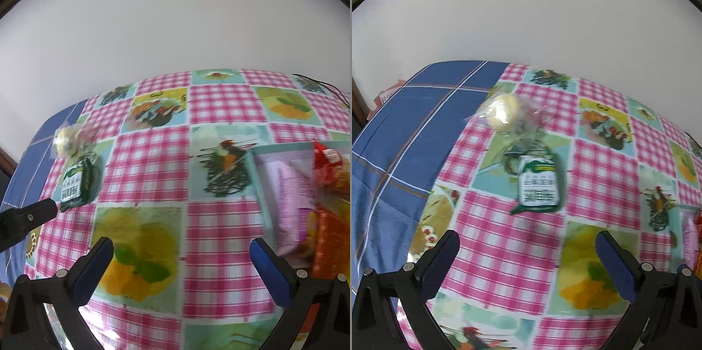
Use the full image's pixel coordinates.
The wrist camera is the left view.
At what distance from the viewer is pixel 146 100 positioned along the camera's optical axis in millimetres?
312

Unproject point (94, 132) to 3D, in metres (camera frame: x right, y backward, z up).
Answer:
(-0.162, -0.300, 0.089)

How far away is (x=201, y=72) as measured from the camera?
0.338 meters

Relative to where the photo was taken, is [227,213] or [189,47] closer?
[227,213]

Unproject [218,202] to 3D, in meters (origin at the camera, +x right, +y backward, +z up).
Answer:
(0.047, -0.172, -0.029)

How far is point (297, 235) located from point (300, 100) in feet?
0.943

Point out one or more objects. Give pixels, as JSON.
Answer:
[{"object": "box", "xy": [258, 175]}]

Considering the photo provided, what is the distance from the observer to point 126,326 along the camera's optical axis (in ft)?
0.368

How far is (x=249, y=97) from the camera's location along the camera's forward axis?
257 mm

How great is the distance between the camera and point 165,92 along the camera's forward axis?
1.017 feet

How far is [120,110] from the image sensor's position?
12.51 inches

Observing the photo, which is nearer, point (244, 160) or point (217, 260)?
point (217, 260)

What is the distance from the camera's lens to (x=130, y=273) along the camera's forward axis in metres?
0.148

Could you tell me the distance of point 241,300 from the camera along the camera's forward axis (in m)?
0.111

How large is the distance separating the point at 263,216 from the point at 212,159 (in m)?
0.098

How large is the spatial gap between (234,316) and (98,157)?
0.943 feet

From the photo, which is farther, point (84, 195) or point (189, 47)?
point (189, 47)

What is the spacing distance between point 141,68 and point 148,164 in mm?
302
